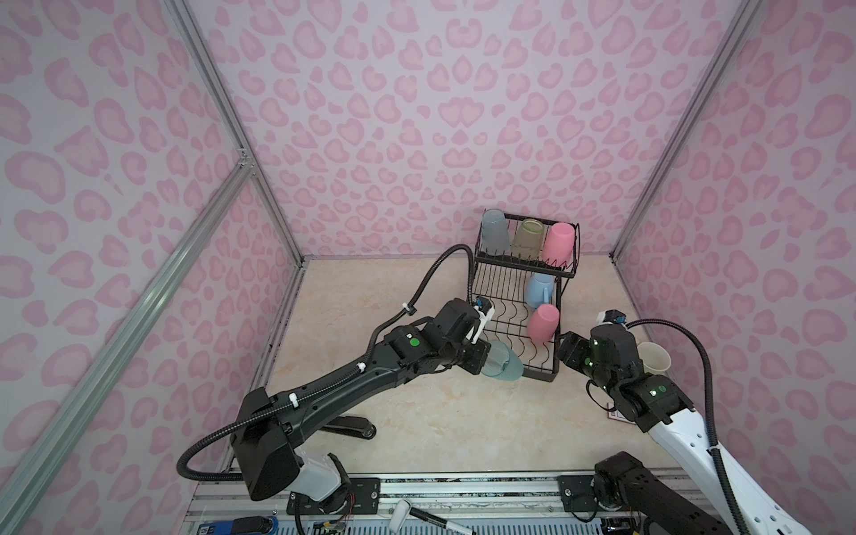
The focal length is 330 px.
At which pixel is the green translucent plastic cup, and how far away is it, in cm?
(525, 247), 93.8 cm
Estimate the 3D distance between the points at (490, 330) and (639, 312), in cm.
53.6
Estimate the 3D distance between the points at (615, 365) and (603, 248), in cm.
80.2
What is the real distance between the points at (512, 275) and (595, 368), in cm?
54.7
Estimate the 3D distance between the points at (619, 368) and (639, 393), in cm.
4.8
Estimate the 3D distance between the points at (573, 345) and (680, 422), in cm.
23.8
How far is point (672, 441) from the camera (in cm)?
48.1
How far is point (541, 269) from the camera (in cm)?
86.1
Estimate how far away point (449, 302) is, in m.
0.57
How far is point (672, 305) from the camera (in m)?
0.99
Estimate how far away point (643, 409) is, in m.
0.51
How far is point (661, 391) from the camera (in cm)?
51.6
